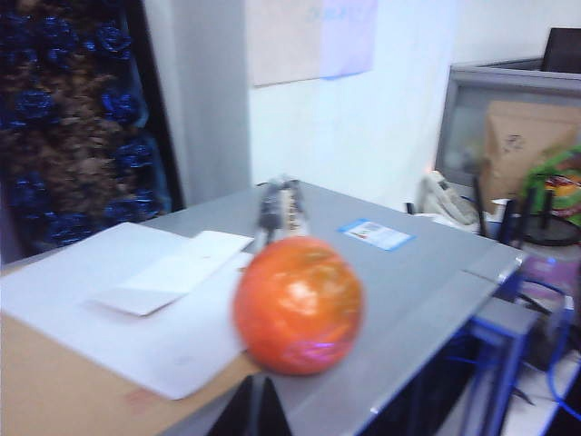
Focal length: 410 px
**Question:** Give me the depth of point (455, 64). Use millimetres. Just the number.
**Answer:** 1175

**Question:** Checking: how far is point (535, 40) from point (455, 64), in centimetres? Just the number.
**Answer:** 71.5

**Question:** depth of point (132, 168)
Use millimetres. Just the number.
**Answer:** 554

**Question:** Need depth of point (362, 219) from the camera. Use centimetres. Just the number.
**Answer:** 44.8

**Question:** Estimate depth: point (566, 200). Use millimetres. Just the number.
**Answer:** 857

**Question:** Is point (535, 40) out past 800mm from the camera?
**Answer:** yep

